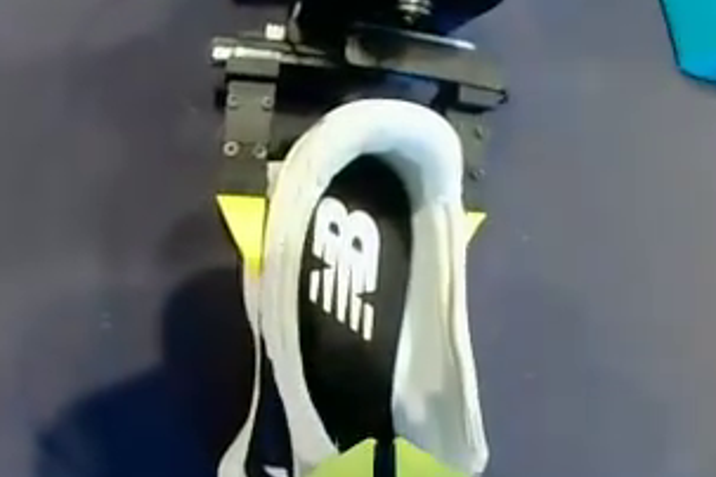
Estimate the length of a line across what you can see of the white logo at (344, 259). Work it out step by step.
Real size: about 4.9 cm
Opposite edges: (342, 321), (347, 210)
Size in pixels = sqrt((347 - 342)^2 + (321 - 210)^2) = 111 px
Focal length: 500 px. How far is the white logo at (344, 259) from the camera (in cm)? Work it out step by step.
Distance from the camera = focal length * real size / size in pixels = 500 * 4.9 / 111 = 22.1 cm
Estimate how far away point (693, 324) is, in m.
0.328
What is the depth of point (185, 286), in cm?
23.6
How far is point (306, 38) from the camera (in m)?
0.196
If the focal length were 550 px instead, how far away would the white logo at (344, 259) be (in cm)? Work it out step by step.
Distance from the camera = focal length * real size / size in pixels = 550 * 4.9 / 111 = 24.3 cm
